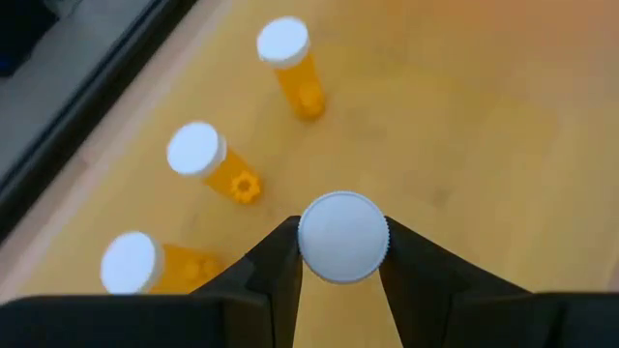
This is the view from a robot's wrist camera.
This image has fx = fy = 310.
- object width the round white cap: 2.6 centimetres.
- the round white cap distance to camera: 9.0 centimetres.
